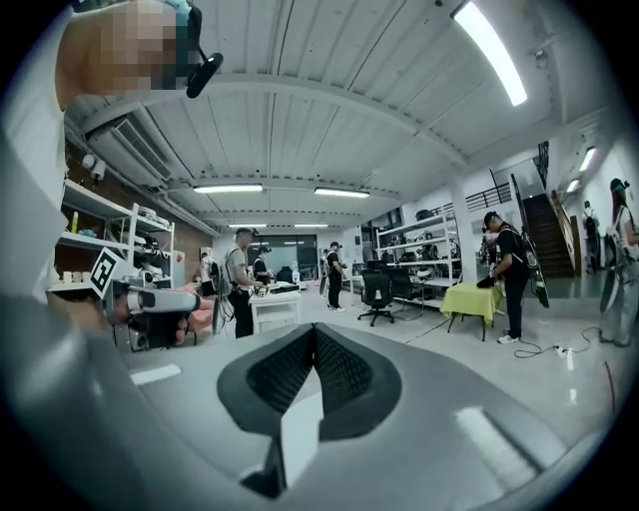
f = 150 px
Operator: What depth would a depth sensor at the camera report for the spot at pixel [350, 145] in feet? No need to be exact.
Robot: around 7 feet
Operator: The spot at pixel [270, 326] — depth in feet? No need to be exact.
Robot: around 8 feet
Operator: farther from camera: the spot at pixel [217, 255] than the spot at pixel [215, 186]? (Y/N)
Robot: Y
